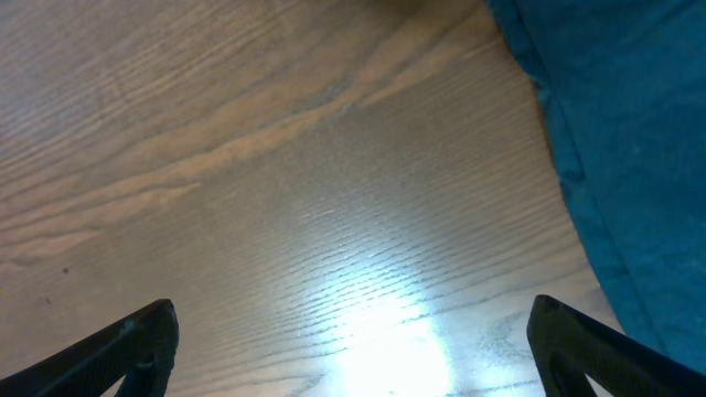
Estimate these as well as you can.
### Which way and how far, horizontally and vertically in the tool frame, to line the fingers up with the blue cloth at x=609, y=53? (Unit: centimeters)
15.5 centimeters right, then 6.1 centimeters up.

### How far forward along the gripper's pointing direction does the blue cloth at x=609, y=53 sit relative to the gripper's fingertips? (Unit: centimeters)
15.9 centimeters.

